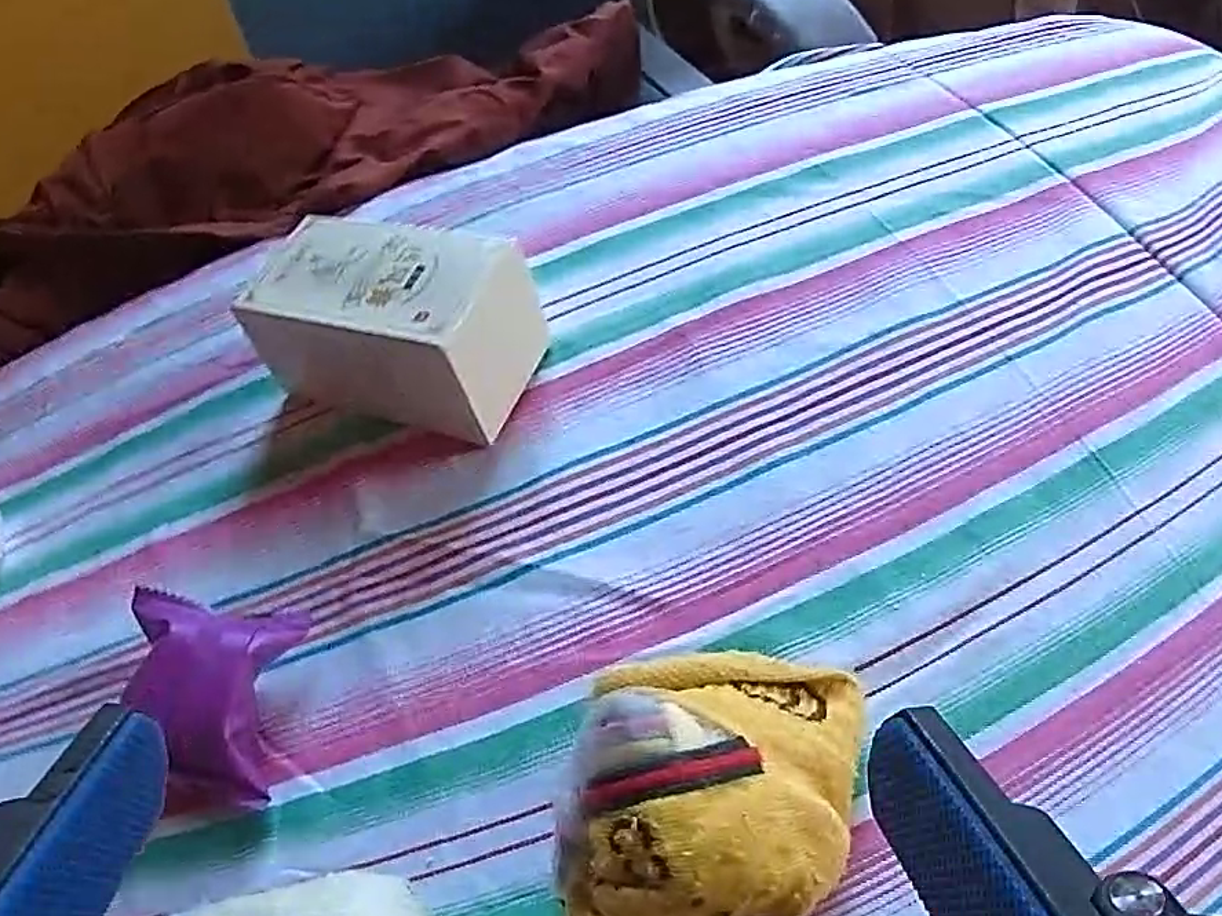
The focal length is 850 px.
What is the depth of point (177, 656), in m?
0.222
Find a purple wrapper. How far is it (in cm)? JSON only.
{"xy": [211, 690], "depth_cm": 21.9}
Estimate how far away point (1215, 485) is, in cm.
20.1
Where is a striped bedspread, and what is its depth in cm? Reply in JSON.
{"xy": [1003, 353], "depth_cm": 25.6}
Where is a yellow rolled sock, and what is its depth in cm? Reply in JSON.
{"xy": [714, 807], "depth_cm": 14.9}
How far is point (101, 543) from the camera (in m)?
0.307
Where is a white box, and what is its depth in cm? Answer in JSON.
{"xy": [390, 325], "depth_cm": 26.4}
